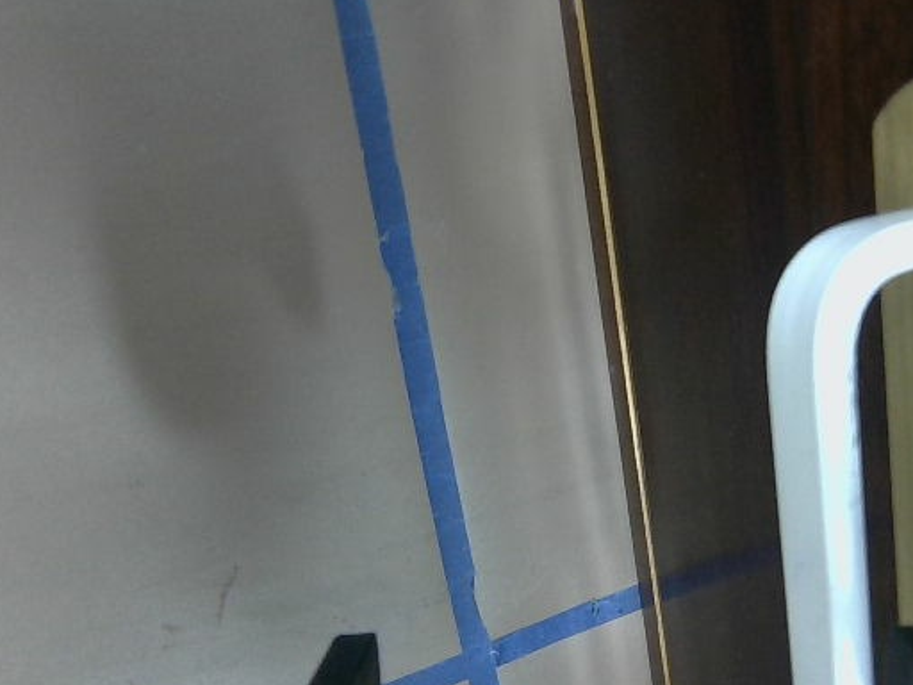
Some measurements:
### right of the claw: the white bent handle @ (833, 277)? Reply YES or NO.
YES

